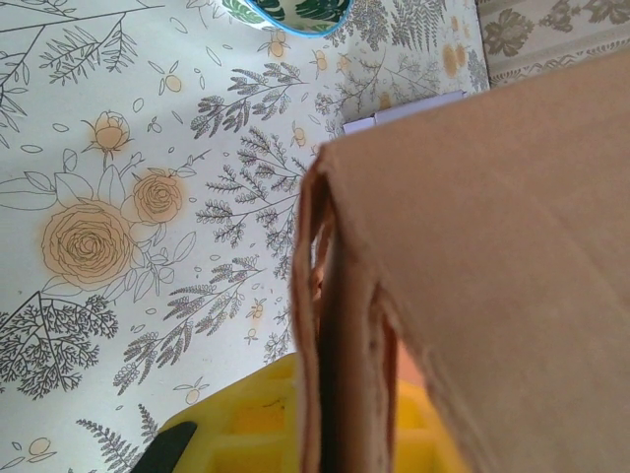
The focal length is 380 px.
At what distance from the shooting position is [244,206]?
249 mm

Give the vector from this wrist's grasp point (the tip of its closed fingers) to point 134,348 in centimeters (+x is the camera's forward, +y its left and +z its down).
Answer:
(10.4, 9.7, 2.3)

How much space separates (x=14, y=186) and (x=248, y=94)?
14.3 centimetres

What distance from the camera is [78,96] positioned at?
0.586ft

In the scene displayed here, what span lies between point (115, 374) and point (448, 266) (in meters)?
0.188

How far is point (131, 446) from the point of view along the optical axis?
19.6 centimetres

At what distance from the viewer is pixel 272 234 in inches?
10.50

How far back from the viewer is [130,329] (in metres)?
0.196

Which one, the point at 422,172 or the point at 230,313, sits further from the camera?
the point at 230,313

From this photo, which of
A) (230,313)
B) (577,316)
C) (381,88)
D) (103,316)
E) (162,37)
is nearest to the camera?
(577,316)

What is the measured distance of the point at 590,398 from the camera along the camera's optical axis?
0.185 ft

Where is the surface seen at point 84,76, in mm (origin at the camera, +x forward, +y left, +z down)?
(180, 111, -76)

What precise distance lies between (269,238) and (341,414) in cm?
20.6

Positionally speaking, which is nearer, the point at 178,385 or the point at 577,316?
the point at 577,316

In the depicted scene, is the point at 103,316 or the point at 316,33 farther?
the point at 316,33

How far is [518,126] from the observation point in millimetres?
74

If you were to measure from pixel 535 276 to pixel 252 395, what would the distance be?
55mm

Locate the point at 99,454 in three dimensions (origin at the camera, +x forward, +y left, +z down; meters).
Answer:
(0.185, 0.107, 0.106)

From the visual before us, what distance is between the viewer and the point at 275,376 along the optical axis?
80 millimetres

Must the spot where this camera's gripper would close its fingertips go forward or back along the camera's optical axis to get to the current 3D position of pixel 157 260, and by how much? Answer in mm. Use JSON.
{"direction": "forward", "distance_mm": 113}

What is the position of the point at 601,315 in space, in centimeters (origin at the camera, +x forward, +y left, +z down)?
(6.1, -4.6, 1.3)

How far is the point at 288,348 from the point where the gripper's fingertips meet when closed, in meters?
0.191

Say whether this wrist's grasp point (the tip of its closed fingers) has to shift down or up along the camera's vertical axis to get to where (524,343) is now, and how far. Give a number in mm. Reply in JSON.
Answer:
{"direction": "up", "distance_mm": 18}

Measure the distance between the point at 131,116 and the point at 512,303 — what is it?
199 millimetres

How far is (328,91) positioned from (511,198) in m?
0.268

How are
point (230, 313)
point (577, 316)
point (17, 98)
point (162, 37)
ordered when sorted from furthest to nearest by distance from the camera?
point (230, 313) → point (162, 37) → point (17, 98) → point (577, 316)

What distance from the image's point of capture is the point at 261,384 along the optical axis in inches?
3.02
